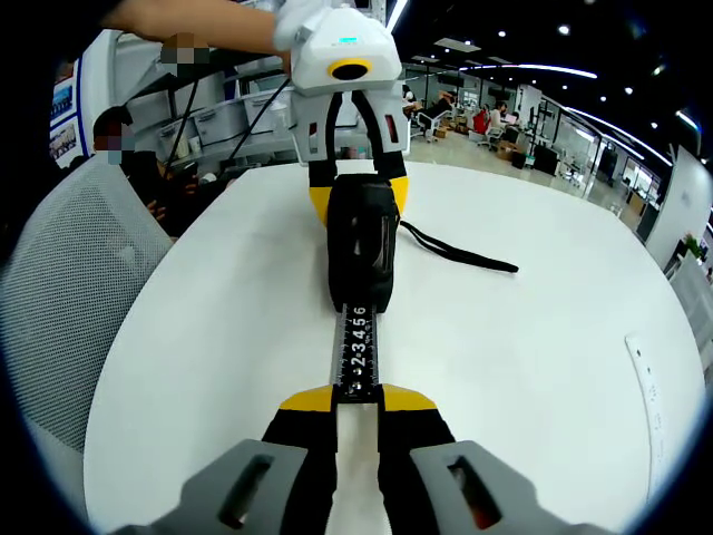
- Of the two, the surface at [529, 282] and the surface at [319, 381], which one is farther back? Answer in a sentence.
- The farther one is the surface at [529, 282].
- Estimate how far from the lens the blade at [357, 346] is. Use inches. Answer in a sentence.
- It's roughly 5.4 inches from the lens.
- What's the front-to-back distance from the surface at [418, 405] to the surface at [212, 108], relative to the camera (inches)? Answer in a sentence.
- My estimate is 29.6 inches.
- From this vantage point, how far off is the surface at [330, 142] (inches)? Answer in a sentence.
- I'd say 6.8 inches.
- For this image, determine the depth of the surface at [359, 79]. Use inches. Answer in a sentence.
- It's about 5.1 inches away.
